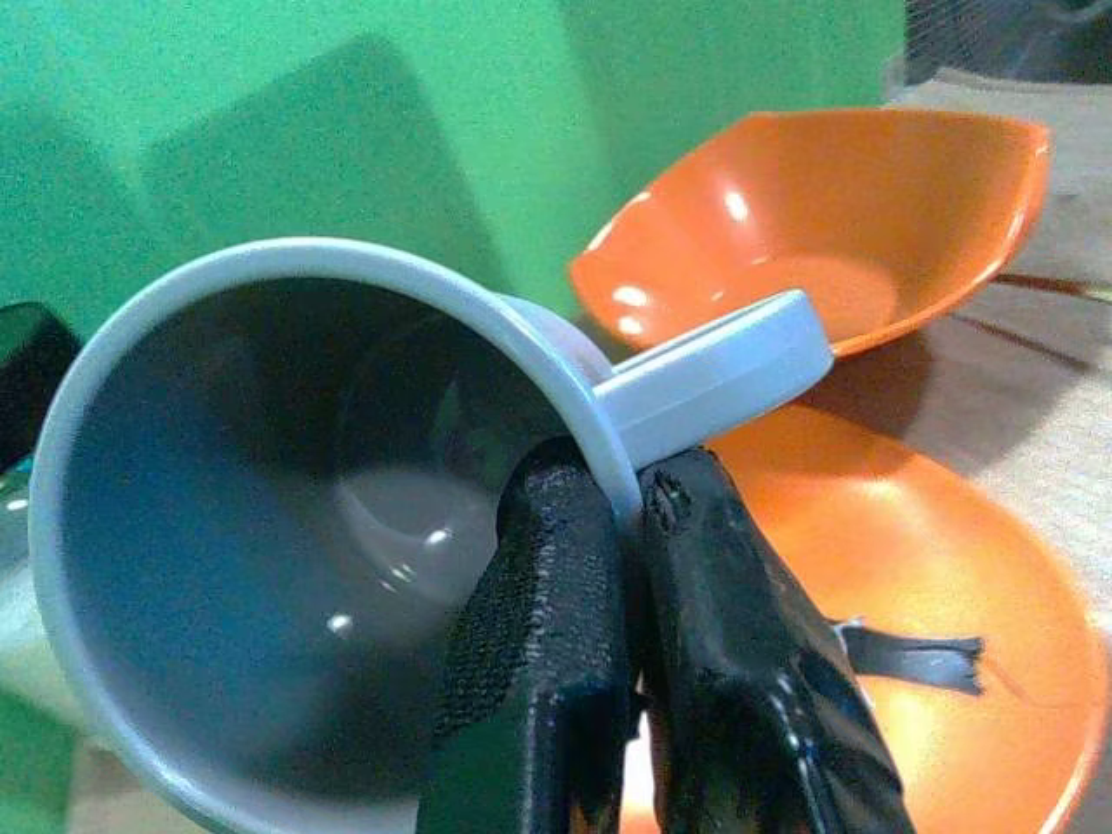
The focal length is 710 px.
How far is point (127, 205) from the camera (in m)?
0.291
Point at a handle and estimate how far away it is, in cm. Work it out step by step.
Position in the image: (723, 370)
Edge pixels: (695, 331), (737, 425)
Span in the image = sqrt((737 - 695)**2 + (425 - 331)**2) = 103 px
Actual span ~ 1.3 cm
Depth = focal length * actual span / span in the image = 710 * 1.3 / 103 = 9.0 cm
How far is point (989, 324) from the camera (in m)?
0.311
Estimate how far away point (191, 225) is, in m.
0.306
